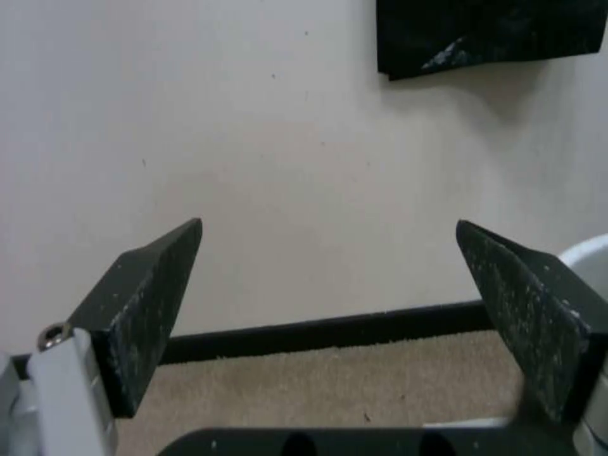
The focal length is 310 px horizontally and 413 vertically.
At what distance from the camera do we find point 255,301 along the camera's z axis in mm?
651

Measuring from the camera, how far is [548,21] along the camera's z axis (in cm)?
39.4

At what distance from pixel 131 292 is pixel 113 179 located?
0.598 metres

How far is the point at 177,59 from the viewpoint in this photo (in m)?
0.505

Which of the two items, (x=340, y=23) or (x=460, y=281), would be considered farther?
(x=460, y=281)

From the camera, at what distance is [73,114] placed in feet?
1.800

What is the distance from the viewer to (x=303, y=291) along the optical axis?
63.5 centimetres

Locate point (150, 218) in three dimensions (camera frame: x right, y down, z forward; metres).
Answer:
(-0.297, -0.019, 0.604)

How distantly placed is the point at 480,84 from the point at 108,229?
70.5 cm

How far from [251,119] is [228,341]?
367 mm

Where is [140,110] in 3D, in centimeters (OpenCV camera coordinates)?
(-28.2, -15.8, 53.7)

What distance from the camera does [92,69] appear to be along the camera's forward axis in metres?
0.521

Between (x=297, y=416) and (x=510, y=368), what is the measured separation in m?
0.389

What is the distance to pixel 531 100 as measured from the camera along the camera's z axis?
1.596 feet

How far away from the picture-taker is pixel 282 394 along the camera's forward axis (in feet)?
1.946

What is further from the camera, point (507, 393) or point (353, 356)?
point (353, 356)

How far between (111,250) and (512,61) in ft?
2.436

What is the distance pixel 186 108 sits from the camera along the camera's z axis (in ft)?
1.741

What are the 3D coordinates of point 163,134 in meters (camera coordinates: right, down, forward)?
(-0.246, -0.129, 0.548)

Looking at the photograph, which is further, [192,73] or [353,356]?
[353,356]

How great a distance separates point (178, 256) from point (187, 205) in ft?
1.691
